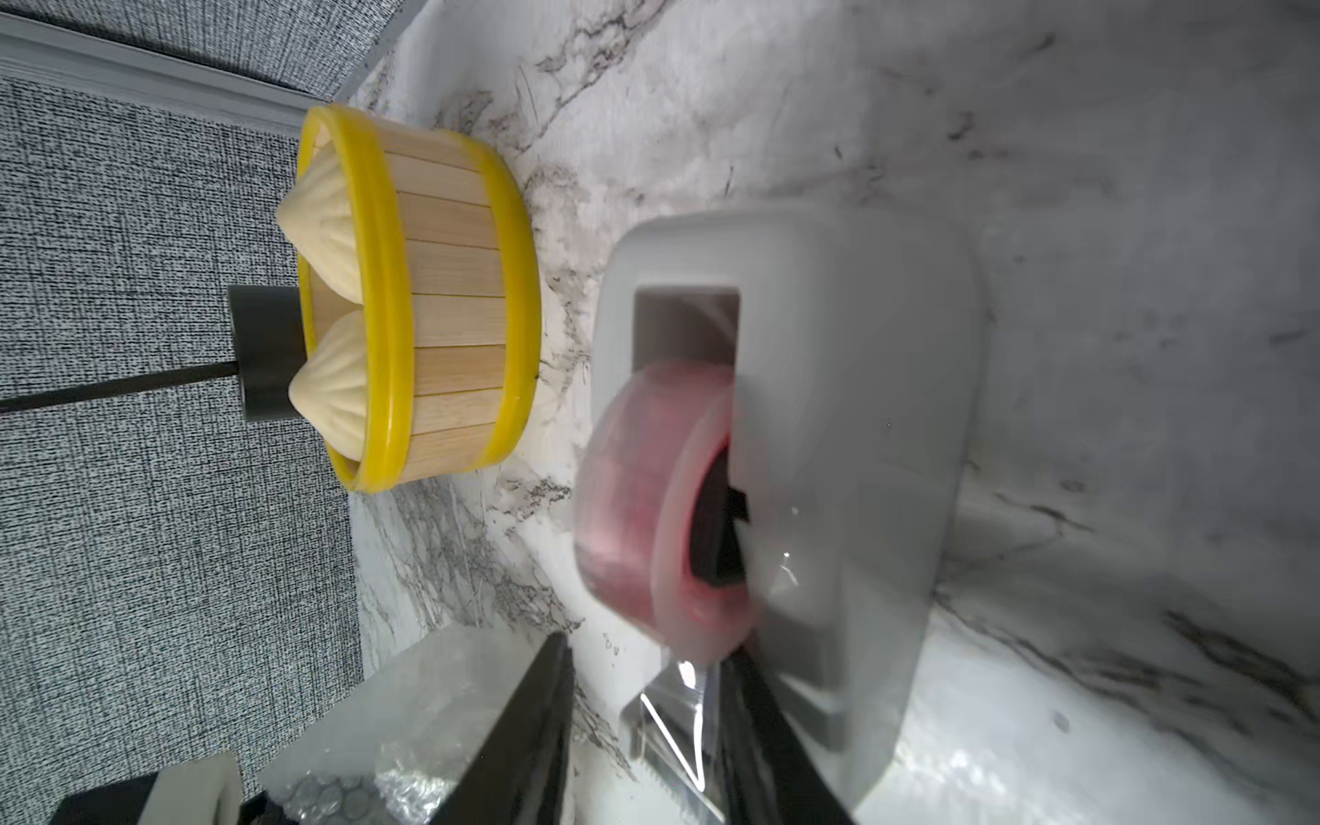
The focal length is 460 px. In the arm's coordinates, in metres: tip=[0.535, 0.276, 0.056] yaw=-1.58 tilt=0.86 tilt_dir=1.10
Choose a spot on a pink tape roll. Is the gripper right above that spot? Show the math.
Pink tape roll: at (644, 500)
Spot straight below the gripper: (755, 597)
Offset right in the image ≈ 0.019 m (measured in the arm's xy plane; from this camera angle, the point appears left of the landing spot)
Offset up in the image ≈ 0.042 m
Image right, in the arm's axes = (cos(yaw), sin(yaw)) = (cos(-1.58), sin(-1.58)) = (-0.009, -1.000)
Image up, in the arm's axes = (-sin(yaw), cos(yaw)) = (1.000, -0.009)
Move = offset right × image right + offset up × image up = 0.019 × (-0.009, -1.000) + 0.042 × (1.000, -0.009) = (0.042, -0.019) m
Target = tip + move = (0.535, 0.276) + (0.042, -0.019) = (0.577, 0.257) m
Length of the move = √(0.042² + (-0.019)²) = 0.046 m
Lined up (within 0.02 m)? 0.046 ≥ 0.02, so no
